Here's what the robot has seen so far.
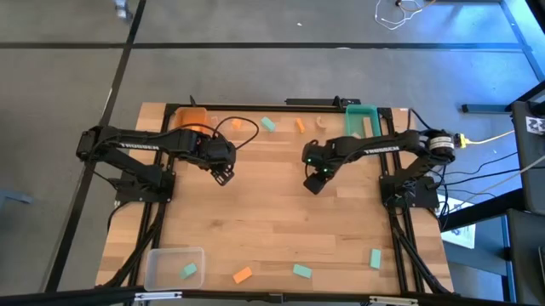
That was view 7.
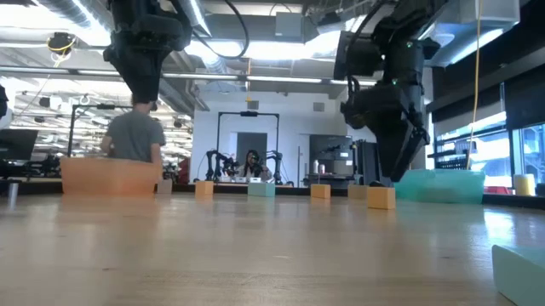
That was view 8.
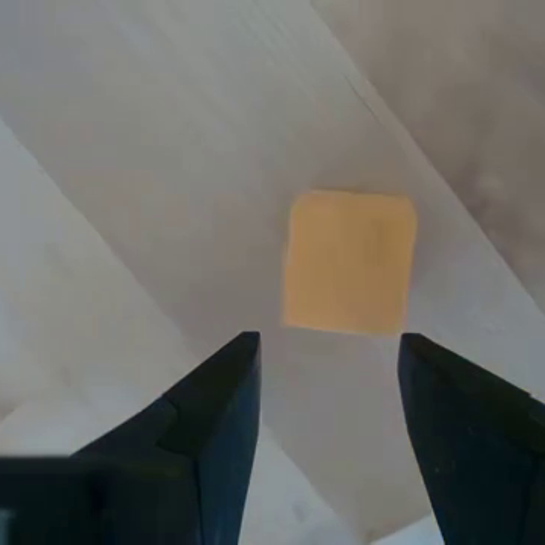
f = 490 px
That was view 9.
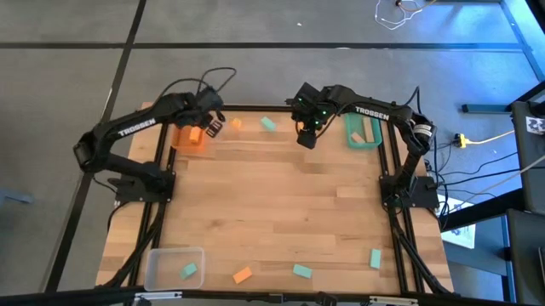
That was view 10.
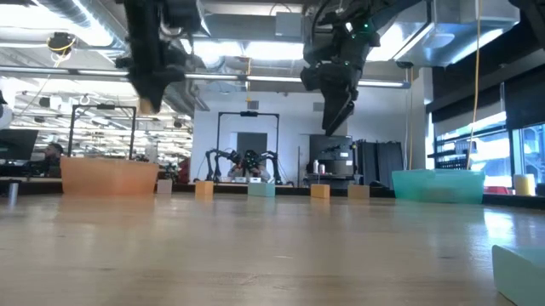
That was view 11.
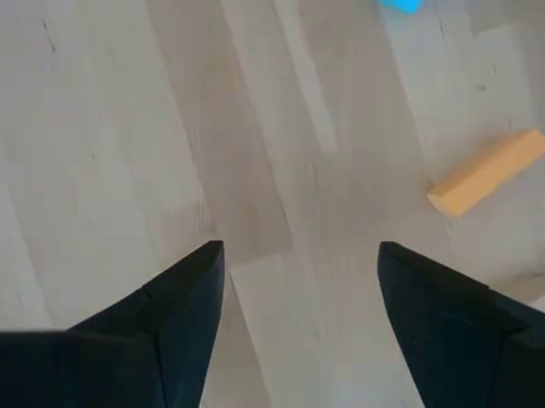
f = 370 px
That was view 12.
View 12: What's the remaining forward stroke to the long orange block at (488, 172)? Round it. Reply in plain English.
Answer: Around 0.10 m to go.
